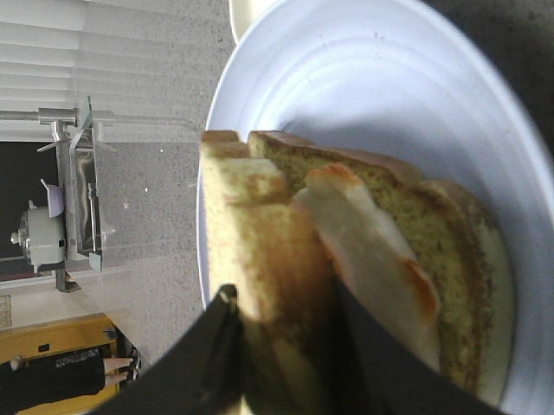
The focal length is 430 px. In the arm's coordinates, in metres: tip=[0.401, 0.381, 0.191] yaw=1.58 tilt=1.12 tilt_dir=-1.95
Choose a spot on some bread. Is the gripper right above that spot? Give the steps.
Bread: at (453, 237)
Going straight down, the gripper lands at: (378, 298)
Gap right in the image ~ 0.019 m
Gap up in the image ~ 0.020 m
Image right, in the arm's axes = (cos(yaw), sin(yaw)) = (cos(1.58), sin(1.58)) = (-0.009, 1.000)
Image up, in the arm's axes = (-sin(yaw), cos(yaw)) = (-1.000, -0.009)
Move = gap right * image right + gap up * image up = 0.019 * (-0.009, 1.000) + 0.020 * (-1.000, -0.009) = (-0.020, 0.019) m
Target = tip + move = (0.401, 0.381) + (-0.020, 0.019) = (0.381, 0.400) m
Distance to move = sqrt((-0.020)**2 + 0.019**2) = 0.028 m
Lined up (within 0.02 m)? 0.028 >= 0.02, so no
